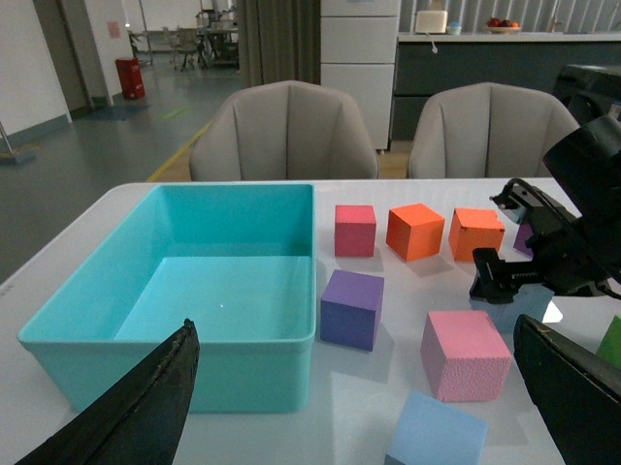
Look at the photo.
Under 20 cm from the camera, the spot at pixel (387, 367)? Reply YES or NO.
NO
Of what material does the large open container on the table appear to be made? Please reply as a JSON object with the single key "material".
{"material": "plastic"}
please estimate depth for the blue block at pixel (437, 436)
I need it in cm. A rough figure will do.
27 cm
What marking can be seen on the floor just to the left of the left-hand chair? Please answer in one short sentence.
A yellow stripe runs along the floor.
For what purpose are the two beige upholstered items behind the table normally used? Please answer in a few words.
Sitting on
